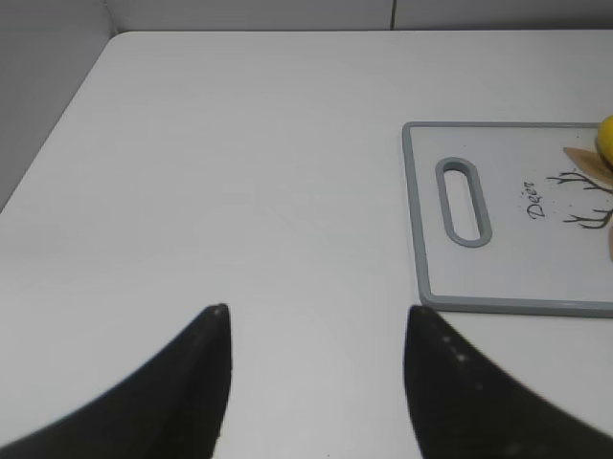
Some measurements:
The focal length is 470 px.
How much more must the gripper move forward for its fingers to be level with the cutting board at (x=534, y=203)?
(a) 31 centimetres
(b) 15 centimetres
(c) 7 centimetres
(d) 3 centimetres
(a) 31 centimetres
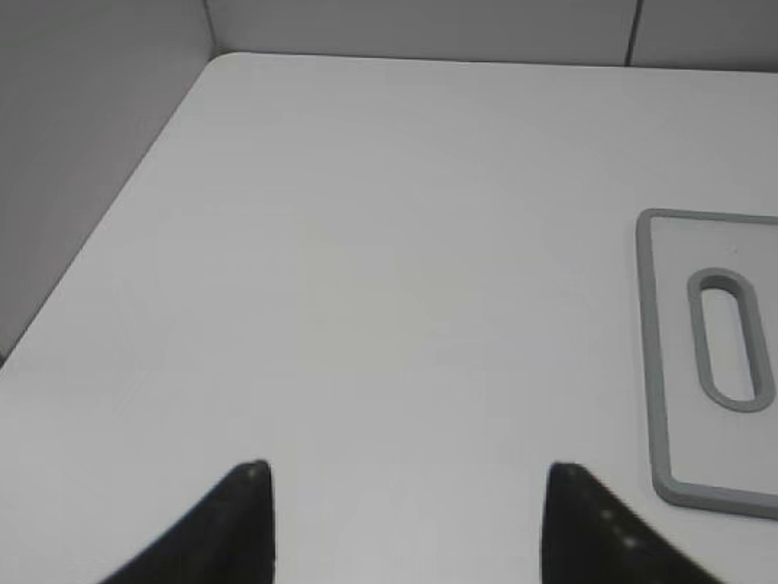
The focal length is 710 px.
How much more must the gripper move forward for its fingers to be level with the cutting board at (x=752, y=419)?
(a) 35 centimetres
(b) 25 centimetres
(b) 25 centimetres
